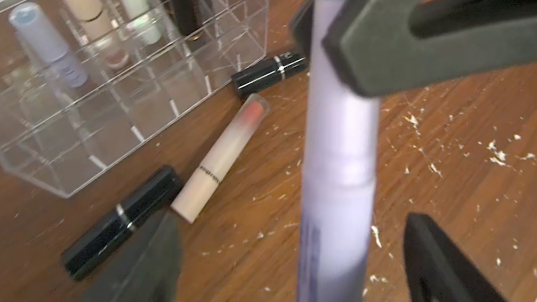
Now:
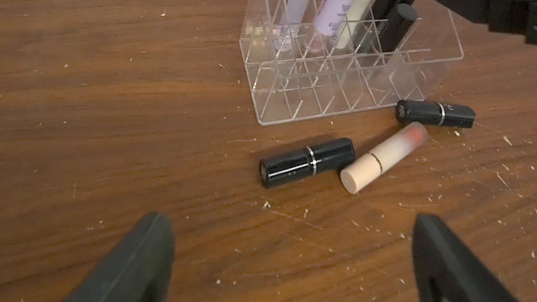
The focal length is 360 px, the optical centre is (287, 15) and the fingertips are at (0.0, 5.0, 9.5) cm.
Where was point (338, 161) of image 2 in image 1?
[163, 198]
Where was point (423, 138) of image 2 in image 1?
[265, 109]
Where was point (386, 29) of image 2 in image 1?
[175, 7]
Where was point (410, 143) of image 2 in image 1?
[248, 124]
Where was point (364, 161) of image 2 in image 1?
[193, 181]
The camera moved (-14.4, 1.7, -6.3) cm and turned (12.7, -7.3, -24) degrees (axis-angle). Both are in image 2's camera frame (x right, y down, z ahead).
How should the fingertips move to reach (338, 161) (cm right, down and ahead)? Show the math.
Match in image 1: (163, 198)
Lens distortion: small
Corrected for the turn = (163, 198) rotated by (-12.7, 7.3, 24) degrees = (114, 231)
Shift in x = 114 − 338 = -224 px
Pixels from centre = 114 − 287 = -173 px
Depth = (focal length × move right − pixels from centre × move ahead) / shift = (360 × (-14.4) − (-173) × (-6.3)) / (-224) = (-5184 − 1089.9) / (-224) = -6273.9 / (-224) = 28.0 cm
Right of the camera ≈ 4.0 cm
Down from the camera ≈ 10.6 cm
From the fingertips = (right, down, depth) − fingertips = (4.0, 10.6, 28.0) − (0.0, 5.0, 9.5) = (4.0, 5.6, 18.5) cm
Between the fingers? no
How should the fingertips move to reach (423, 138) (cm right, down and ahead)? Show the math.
Match in image 1: (265, 109)
Lens distortion: small
Corrected for the turn = (265, 109) rotated by (-12.7, 7.3, 24) degrees = (253, 188)
Shift in x = 253 − 423 = -170 px
Pixels from centre = 253 − 287 = -34 px
Depth = (focal length × move right − pixels from centre × move ahead) / shift = (360 × (-14.4) − (-34) × (-6.3)) / (-170) = (-5184 − 214.2) / (-170) = -5398.2 / (-170) = 31.8 cm
Right of the camera ≈ 12.0 cm
Down from the camera ≈ 10.1 cm
From the fingertips = (right, down, depth) − fingertips = (12.0, 10.1, 31.8) − (0.0, 5.0, 9.5) = (12.0, 5.1, 22.3) cm
Between the fingers? no
